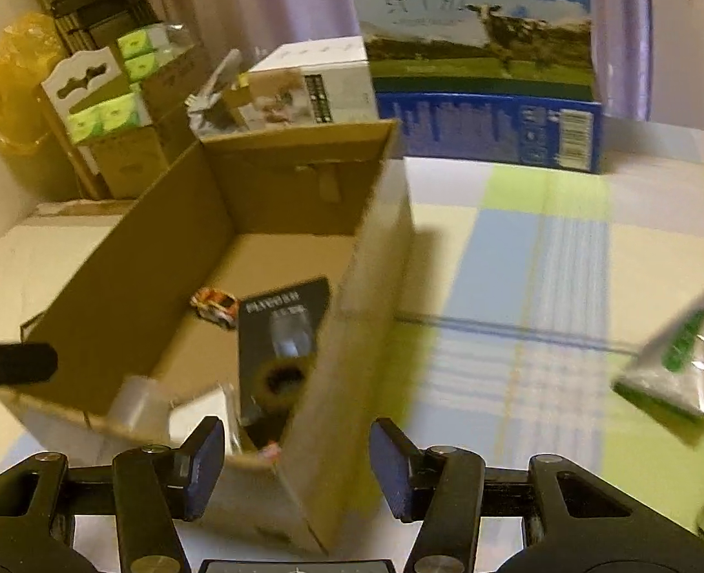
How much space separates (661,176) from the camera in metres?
0.508

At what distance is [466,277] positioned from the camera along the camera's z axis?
17.43 inches

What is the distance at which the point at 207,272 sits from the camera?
49.9 cm

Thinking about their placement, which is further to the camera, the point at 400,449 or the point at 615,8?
the point at 615,8

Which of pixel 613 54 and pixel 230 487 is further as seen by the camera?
pixel 613 54

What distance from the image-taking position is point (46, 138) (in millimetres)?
1307

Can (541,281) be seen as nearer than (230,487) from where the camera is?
No

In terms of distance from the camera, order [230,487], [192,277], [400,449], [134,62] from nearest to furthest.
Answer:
[400,449] → [230,487] → [192,277] → [134,62]

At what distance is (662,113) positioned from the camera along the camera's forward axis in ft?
3.886

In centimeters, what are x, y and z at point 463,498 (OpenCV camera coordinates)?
(2.0, 3.6, 7.7)

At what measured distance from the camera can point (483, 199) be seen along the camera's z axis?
52.9 cm

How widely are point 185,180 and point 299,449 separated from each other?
1.109 feet

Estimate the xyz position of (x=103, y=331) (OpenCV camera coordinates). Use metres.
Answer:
(-0.200, 0.035, 0.353)

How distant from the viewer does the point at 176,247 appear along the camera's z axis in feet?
1.476

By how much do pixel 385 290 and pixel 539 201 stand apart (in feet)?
0.830

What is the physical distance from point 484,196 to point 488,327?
0.651 feet

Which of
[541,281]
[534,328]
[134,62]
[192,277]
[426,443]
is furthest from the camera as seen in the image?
[134,62]

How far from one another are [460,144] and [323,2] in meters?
1.246

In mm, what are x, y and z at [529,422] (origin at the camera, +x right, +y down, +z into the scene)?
(129, 95, 322)

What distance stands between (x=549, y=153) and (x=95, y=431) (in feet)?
1.799

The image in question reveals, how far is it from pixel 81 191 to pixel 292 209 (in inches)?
51.31

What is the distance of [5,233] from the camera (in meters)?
1.414

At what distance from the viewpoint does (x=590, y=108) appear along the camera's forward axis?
479mm
